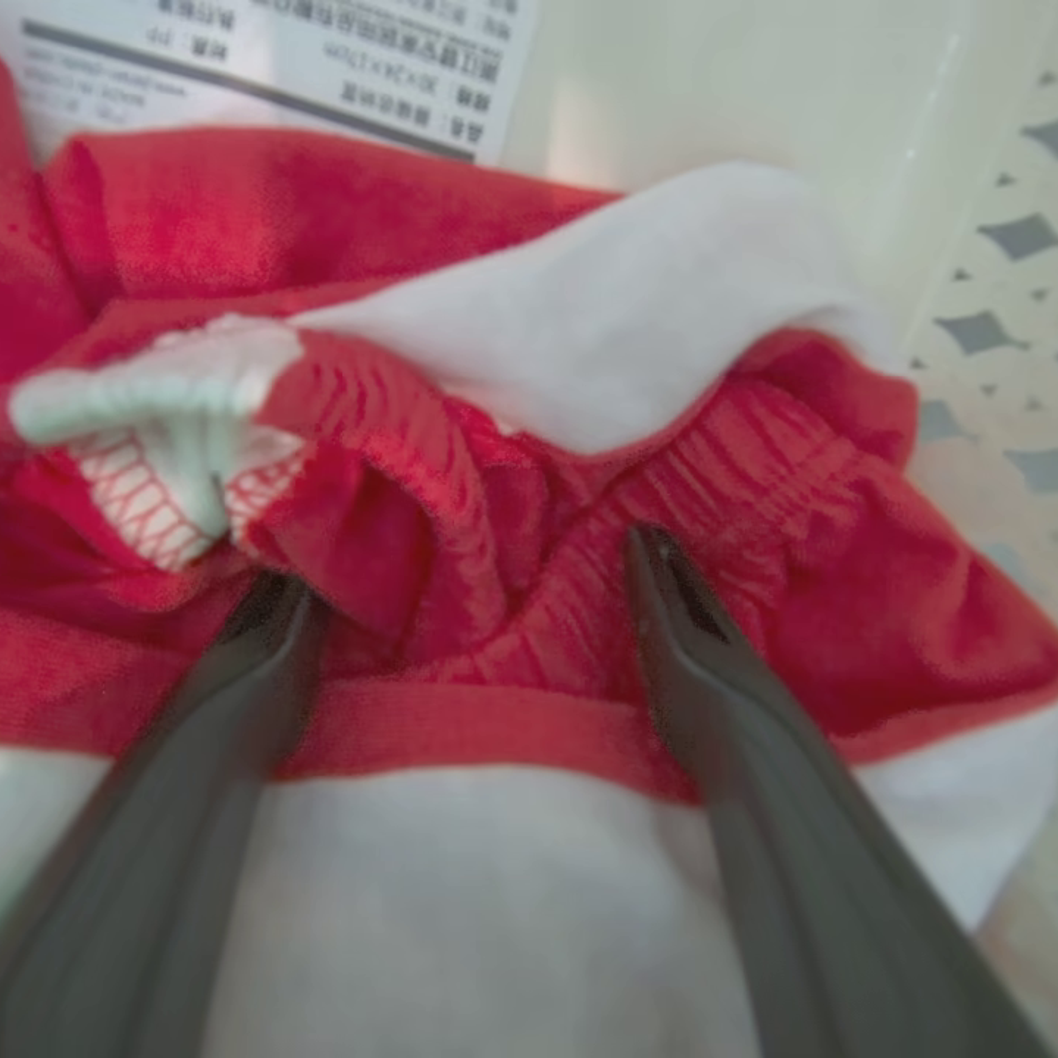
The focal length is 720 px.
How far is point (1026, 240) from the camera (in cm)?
9.8
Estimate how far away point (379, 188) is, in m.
0.092
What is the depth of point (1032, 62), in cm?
9.7
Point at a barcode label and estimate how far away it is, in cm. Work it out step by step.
Location: (285, 59)
Edges: (16, 80), (516, 80)
Size in the image = 516 - 16 = 500 px
True size ≈ 6.8 cm
Distance from the camera = focal length · true size / size in the image = 720 · 6.8 / 500 = 9.8 cm
